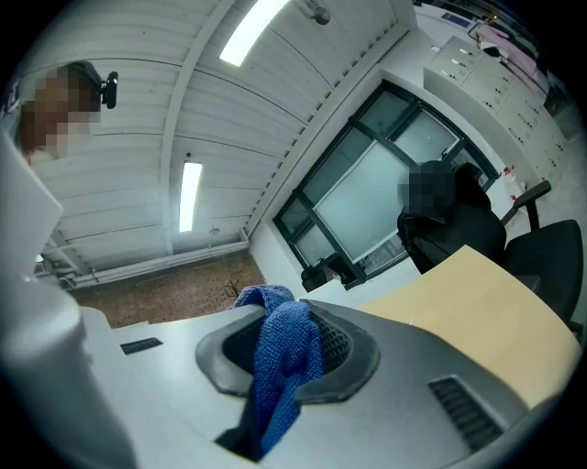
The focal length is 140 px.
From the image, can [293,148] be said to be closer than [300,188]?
Yes

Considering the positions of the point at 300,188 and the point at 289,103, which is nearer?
the point at 289,103

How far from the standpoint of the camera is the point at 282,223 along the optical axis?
11.395ft

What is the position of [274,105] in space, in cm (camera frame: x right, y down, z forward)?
(-21.0, -170.6, 147.6)

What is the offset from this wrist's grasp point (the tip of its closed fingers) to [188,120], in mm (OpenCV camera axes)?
(-1119, -1295, 965)

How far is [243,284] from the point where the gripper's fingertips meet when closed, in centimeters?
347.7

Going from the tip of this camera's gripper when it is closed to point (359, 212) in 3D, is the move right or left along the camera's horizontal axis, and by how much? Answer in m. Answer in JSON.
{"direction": "right", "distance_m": 1.170}

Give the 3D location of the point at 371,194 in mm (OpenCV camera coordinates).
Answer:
(1316, -612, 2012)

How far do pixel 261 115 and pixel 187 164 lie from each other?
115.2 centimetres

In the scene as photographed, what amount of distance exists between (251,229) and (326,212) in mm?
1925

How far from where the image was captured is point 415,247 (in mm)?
508

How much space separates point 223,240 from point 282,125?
119.56 inches

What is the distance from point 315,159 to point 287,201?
112.3cm

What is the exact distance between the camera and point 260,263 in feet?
11.845

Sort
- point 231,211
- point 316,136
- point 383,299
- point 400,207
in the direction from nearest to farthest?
point 383,299 < point 400,207 < point 316,136 < point 231,211

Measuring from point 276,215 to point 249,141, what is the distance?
1.930 meters

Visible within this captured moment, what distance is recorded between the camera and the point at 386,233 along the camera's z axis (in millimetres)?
1947

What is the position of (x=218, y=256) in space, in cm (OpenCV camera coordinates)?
(-180.2, 61.8, 324.4)

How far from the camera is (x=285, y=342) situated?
6.6cm

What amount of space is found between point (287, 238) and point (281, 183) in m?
1.263

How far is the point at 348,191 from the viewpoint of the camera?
2.253m

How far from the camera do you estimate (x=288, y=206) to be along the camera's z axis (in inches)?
126.92

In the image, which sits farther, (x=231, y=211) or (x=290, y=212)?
(x=290, y=212)

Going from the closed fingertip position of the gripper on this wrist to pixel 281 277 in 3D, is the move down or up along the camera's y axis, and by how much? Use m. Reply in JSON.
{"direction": "down", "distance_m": 0.993}

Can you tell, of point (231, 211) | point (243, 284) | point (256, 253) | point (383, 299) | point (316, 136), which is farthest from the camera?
point (256, 253)

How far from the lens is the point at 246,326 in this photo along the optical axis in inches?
2.67

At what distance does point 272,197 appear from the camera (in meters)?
2.828
